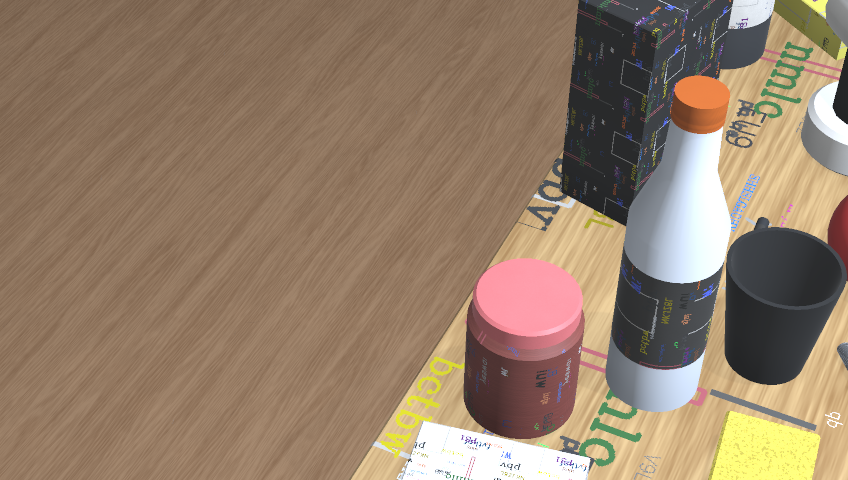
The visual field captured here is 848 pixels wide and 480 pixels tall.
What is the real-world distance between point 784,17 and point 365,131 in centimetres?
122.0

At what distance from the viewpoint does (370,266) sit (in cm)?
217.0

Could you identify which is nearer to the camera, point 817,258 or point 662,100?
point 817,258

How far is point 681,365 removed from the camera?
0.903m

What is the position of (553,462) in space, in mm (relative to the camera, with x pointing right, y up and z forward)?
(77, -132, 868)

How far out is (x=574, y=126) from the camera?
3.401ft

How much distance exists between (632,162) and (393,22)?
5.447ft

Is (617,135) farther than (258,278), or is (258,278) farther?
(258,278)

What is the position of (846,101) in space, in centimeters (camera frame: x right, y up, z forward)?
(31.2, 10.2, 108.3)

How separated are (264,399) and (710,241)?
4.010 feet

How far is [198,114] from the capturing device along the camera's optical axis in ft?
7.970

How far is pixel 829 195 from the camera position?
3.563ft

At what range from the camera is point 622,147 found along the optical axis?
1.016 m

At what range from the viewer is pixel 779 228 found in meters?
0.938

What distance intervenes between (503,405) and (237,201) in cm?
143.4

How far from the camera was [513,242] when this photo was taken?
1.044 meters

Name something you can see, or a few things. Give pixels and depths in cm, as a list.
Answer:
- jar (523,348): 85.4 cm

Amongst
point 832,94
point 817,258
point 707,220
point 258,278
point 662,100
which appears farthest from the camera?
point 258,278
